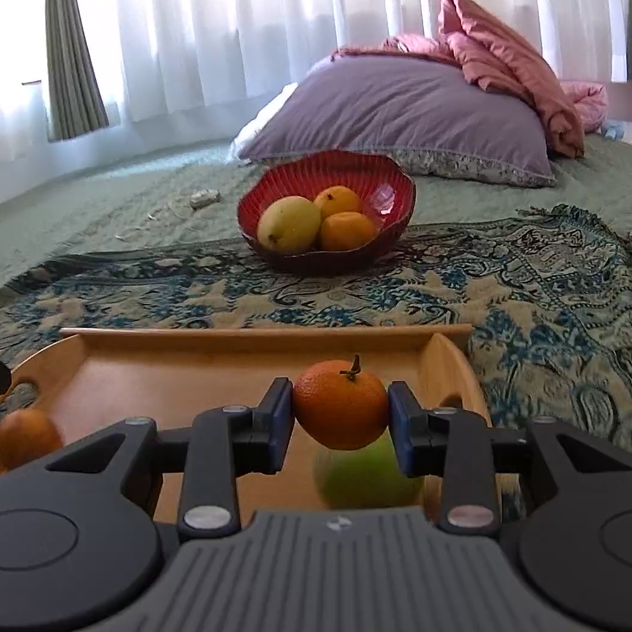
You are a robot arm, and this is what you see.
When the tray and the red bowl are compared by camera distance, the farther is the red bowl.
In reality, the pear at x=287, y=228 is 69 mm wide.
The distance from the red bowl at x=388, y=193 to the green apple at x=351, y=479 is 415 mm.
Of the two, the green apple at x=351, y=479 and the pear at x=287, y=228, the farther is the pear.
